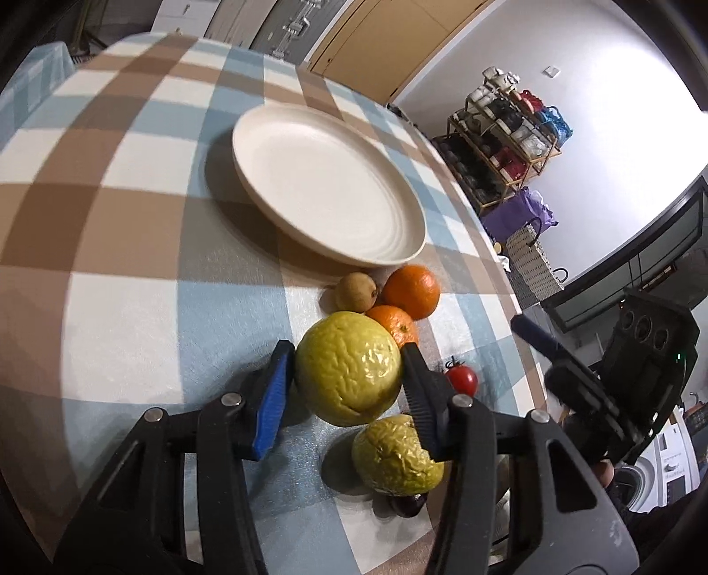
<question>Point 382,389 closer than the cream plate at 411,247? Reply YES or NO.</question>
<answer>YES.</answer>
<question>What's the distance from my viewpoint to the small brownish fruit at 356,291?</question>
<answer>168 millimeters.</answer>
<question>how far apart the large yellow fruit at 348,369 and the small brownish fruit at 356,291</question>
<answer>74 millimeters.</answer>
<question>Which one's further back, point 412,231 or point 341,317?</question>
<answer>Point 412,231.</answer>
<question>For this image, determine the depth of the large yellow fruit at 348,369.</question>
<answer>100 millimeters.</answer>
